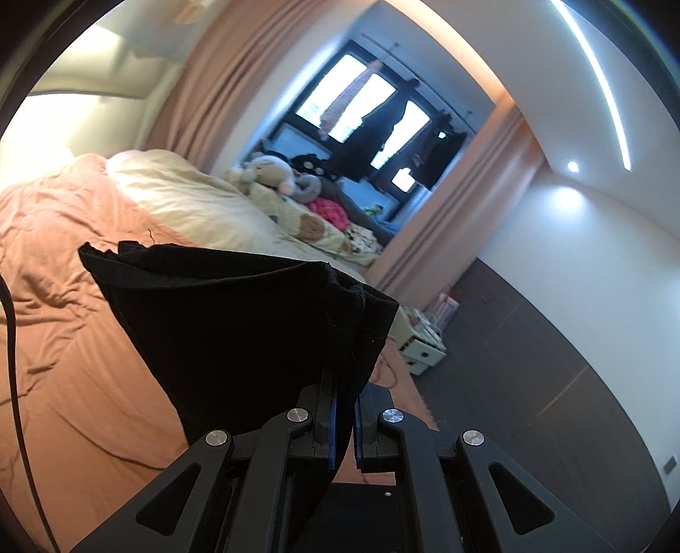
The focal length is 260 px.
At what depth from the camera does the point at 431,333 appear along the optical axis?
1.867 metres

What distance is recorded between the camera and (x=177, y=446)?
356 mm

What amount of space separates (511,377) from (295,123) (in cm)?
266.5

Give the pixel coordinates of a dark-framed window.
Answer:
(366,102)

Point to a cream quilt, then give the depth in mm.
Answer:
(191, 196), 959 mm

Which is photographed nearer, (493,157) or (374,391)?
(374,391)

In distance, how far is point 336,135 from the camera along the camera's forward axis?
6.461 ft

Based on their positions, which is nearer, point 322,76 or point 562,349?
point 562,349

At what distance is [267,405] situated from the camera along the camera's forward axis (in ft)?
0.442

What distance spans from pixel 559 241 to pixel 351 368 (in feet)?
6.964

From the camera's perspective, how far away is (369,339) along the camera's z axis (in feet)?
0.330

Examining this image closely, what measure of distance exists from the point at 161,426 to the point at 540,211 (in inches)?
99.92

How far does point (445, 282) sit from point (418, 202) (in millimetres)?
1009

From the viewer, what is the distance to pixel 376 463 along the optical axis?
0.065m

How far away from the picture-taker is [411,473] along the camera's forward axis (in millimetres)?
52

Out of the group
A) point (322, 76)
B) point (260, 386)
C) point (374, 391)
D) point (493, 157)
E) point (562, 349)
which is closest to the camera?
point (374, 391)

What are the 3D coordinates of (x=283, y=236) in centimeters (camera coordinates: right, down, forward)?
(-32.1, -32.5, 143.0)

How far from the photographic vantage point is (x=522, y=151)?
1.465 m

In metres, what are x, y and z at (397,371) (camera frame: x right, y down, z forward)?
(0.244, 0.329, 1.080)
